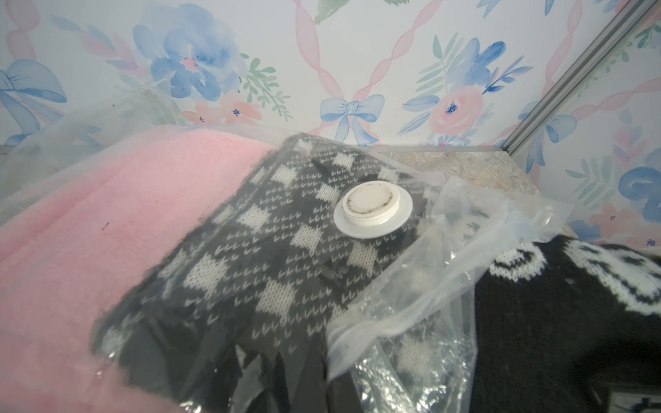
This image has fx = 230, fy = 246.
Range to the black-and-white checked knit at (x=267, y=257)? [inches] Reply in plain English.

The black-and-white checked knit at (x=267, y=257) sits 6.5 inches from the camera.

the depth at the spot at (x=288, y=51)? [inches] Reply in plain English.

The camera is separated from the spot at (x=288, y=51) by 15.8 inches.

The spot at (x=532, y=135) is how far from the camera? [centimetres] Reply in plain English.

From the lens, the spot at (x=532, y=135) is about 64.7 centimetres away.

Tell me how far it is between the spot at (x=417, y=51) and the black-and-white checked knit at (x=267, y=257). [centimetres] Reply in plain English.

Going straight from the spot at (x=417, y=51) to the black-and-white checked knit at (x=267, y=257) covers 46.8 centimetres.

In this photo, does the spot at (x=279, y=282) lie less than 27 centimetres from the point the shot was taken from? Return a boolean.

True

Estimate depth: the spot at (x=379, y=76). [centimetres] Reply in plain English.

The spot at (x=379, y=76) is at a depth of 46.8 centimetres.

